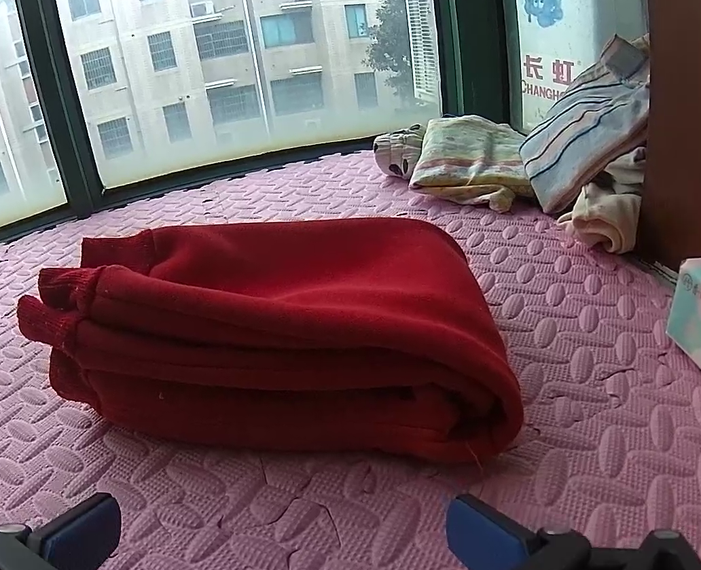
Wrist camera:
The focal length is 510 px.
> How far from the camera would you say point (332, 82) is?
75.7 centimeters
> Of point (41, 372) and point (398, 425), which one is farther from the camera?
Point (41, 372)
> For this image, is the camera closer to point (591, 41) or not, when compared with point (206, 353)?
No
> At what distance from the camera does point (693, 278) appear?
24.4 centimeters
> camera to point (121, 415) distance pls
23.2 centimeters
